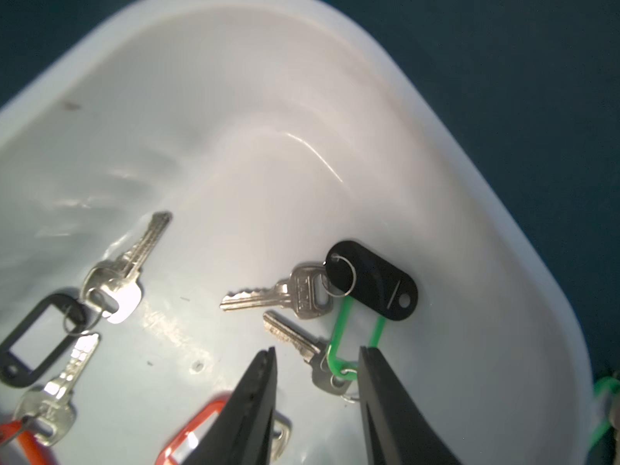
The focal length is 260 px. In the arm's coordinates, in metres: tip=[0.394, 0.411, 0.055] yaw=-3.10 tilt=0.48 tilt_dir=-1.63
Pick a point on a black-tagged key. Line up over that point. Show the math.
Black-tagged key: at (386, 291)
Spot straight below the gripper: (318, 335)
Gap right in the image ≈ 0.031 m
Gap up in the image ≈ 0.022 m
Image right, in the arm's axes = (cos(yaw), sin(yaw)) = (cos(-3.10), sin(-3.10)) = (-0.999, -0.042)
Image up, in the arm's axes = (-sin(yaw), cos(yaw)) = (0.042, -0.999)
Move = gap right × image right + gap up × image up = 0.031 × (-0.999, -0.042) + 0.022 × (0.042, -0.999) = (-0.030, -0.023) m
Goal = tip + move = (0.394, 0.411) + (-0.030, -0.023) = (0.364, 0.388) m
Length of the move = √((-0.030)² + (-0.023)²) = 0.038 m
Already lined up (within 0.02 m)? 0.038 ≥ 0.02, so no
